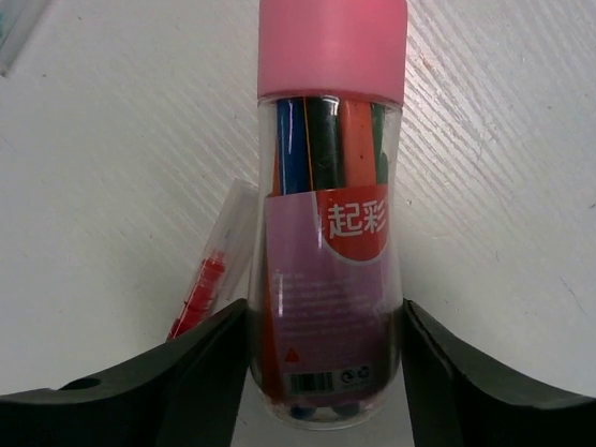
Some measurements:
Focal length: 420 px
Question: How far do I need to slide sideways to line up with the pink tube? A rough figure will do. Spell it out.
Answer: right: five millimetres

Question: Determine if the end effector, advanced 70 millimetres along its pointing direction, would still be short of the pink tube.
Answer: no

